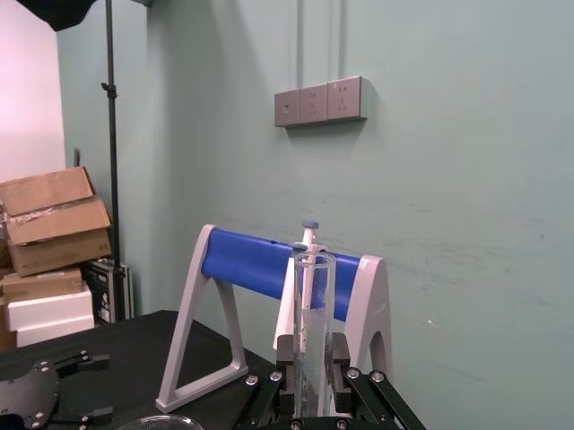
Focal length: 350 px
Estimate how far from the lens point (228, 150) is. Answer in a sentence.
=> The camera is separated from point (228, 150) by 45.2 inches.
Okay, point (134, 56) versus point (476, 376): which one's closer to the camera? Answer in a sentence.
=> Of point (134, 56) and point (476, 376), the lower depth value goes to point (476, 376).
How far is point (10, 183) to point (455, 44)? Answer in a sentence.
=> distance from point (10, 183) to point (455, 44) is roughly 71.1 inches
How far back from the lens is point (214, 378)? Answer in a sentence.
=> The camera is separated from point (214, 378) by 23.0 inches.
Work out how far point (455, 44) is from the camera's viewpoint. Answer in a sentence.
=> Relative to the camera, point (455, 44) sits at a depth of 26.0 inches.
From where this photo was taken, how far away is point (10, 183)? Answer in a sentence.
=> In this image, the depth of point (10, 183) is roughly 61.3 inches.
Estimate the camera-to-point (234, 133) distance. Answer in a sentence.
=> From where the picture was taken, point (234, 133) is about 44.1 inches away.
